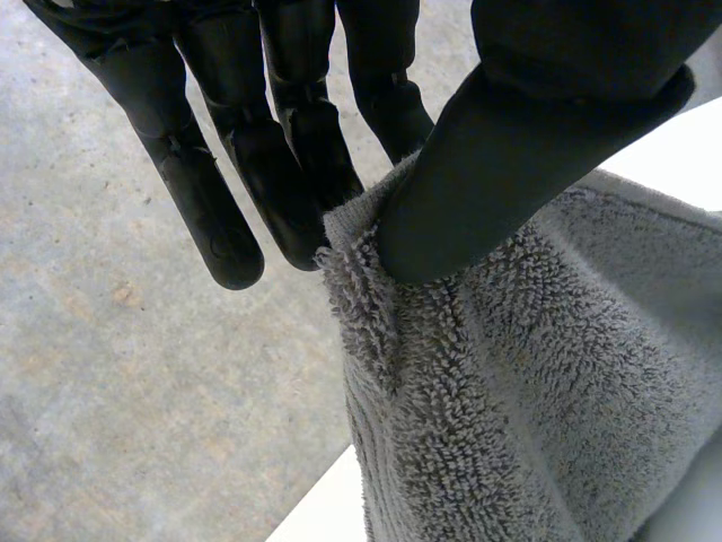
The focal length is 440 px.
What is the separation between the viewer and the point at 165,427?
24.93 inches

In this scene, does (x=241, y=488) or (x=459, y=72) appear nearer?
(x=241, y=488)

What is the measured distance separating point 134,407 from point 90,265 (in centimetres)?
20.9

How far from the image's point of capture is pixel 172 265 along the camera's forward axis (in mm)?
653

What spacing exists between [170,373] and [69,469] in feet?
0.574

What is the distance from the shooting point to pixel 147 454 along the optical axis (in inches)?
24.52

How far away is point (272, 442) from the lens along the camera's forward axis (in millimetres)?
676

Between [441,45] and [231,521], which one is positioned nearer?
[231,521]

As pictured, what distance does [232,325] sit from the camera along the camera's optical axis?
26.49 inches

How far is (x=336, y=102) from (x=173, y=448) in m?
0.604

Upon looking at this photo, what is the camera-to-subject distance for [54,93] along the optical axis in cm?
62.3

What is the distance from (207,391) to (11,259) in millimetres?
317

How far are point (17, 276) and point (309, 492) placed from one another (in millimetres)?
517

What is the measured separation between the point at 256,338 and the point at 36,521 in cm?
36.3

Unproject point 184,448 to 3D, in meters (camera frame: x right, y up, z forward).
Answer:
(-0.257, -0.252, 0.638)

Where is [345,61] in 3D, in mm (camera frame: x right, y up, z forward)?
(-28, 370, 766)

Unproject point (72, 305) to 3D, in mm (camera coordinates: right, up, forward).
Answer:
(-402, -43, 610)

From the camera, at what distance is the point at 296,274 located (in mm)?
709

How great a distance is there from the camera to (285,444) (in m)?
0.682

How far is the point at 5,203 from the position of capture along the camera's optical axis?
1.952 feet

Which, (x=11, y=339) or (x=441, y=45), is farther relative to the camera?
(x=441, y=45)
